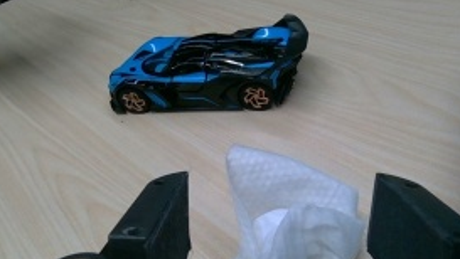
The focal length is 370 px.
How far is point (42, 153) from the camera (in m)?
0.254
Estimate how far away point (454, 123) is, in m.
0.206
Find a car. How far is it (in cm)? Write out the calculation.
Position in the image: (213, 71)
Endpoints: (110, 90), (300, 58)
Size in pixels = √((300 - 110)² + (90 - 58)²) = 193 px
Physical size ≈ 13.2 cm
Depth = focal length · physical size / size in pixels = 370 · 13.2 / 193 = 25.3 cm
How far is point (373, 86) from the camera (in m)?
0.240
